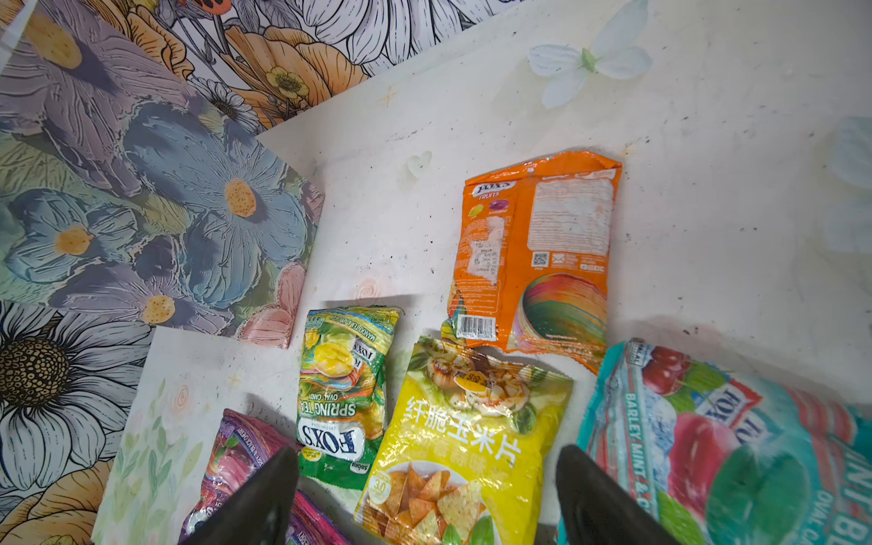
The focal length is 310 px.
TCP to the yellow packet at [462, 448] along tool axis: 3.4in.
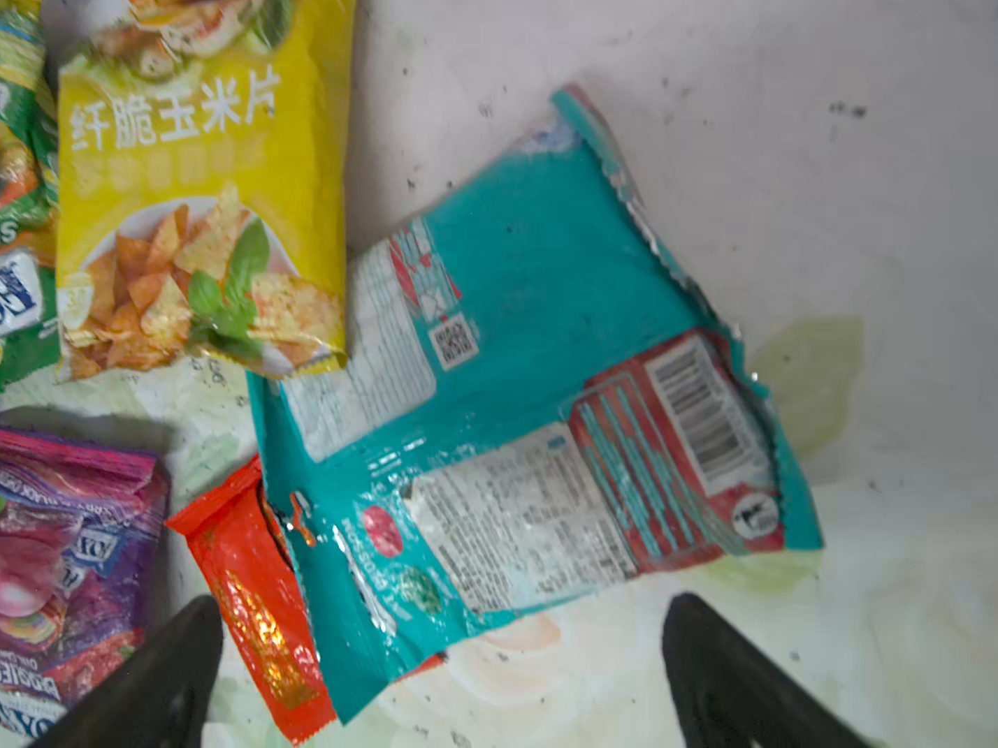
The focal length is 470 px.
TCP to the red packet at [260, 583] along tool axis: 2.6in.
